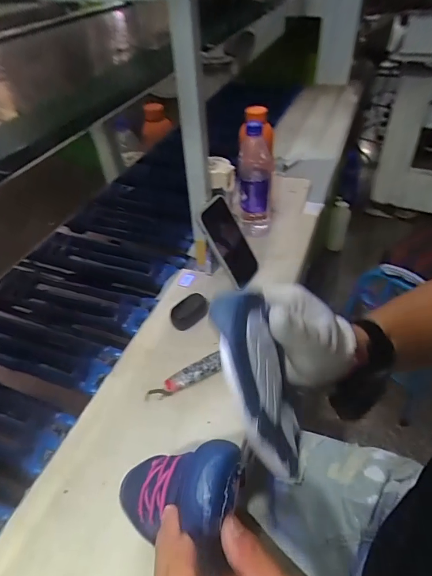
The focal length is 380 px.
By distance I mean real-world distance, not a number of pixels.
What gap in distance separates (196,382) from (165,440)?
89mm

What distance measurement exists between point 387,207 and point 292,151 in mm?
1221

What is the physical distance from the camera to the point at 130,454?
19.13 inches

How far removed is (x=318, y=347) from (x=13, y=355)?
1.990ft

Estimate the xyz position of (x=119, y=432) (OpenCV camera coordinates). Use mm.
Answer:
(-128, 191, 504)

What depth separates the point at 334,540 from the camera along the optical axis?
1.738 feet

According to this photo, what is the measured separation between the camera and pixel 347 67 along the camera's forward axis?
5.892 feet

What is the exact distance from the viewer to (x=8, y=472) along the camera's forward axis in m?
0.559

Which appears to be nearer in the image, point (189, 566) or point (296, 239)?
point (189, 566)

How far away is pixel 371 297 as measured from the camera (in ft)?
3.696

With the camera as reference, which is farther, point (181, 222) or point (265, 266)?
point (181, 222)

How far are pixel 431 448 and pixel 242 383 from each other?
119.3 centimetres

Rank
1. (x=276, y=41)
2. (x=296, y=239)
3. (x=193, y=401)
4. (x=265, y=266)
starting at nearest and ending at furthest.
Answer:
(x=193, y=401) → (x=265, y=266) → (x=296, y=239) → (x=276, y=41)

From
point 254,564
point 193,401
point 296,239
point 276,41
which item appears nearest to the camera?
point 254,564

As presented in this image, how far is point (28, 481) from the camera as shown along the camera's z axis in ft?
1.784

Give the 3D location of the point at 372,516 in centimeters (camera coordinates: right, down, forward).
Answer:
(21.5, 31.4, 52.4)

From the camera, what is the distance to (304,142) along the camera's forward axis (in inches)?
43.04

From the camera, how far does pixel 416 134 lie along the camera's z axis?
184.6cm

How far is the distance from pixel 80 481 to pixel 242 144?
590mm

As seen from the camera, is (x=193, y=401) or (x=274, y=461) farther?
(x=193, y=401)

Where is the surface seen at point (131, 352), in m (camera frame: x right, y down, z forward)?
(-0.132, 0.100, 0.593)

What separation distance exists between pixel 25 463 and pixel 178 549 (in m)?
0.445

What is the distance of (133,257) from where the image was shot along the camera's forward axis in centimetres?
95.9
